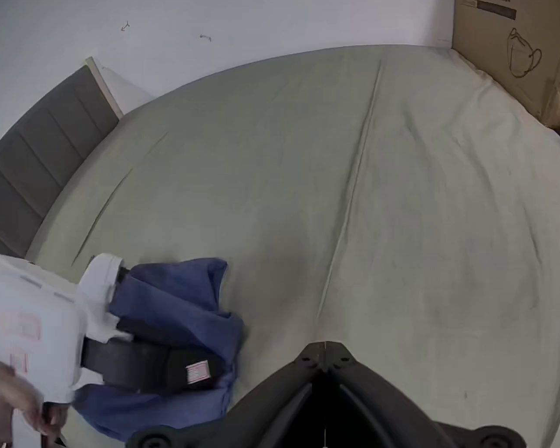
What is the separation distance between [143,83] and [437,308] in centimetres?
131.0

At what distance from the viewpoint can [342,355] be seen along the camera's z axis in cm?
8.6

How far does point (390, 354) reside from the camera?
0.160m

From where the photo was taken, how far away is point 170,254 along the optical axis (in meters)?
0.299

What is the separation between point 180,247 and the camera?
0.301m

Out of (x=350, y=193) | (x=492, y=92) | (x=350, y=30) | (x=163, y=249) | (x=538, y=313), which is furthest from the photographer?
(x=350, y=30)

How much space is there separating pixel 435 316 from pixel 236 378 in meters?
0.178

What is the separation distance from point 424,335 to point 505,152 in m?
0.306

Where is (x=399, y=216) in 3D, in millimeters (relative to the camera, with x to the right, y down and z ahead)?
(124, -10, 236)

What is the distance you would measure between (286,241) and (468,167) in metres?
0.251

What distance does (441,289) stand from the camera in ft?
0.580

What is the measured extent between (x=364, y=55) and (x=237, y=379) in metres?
0.820

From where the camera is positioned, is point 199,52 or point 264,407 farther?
point 199,52

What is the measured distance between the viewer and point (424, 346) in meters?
0.154

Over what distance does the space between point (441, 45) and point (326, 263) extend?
98.5 centimetres

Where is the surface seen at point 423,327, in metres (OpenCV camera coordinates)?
(0.113, 0.084, 0.163)

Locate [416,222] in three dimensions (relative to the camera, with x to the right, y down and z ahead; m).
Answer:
(0.138, -0.003, 0.226)

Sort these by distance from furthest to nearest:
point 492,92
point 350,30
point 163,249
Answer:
1. point 350,30
2. point 492,92
3. point 163,249

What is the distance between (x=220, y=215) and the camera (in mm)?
313

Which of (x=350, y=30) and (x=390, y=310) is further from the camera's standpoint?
(x=350, y=30)

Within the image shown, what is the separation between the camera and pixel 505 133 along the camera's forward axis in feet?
0.891

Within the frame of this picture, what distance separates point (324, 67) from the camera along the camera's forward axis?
23.20 inches
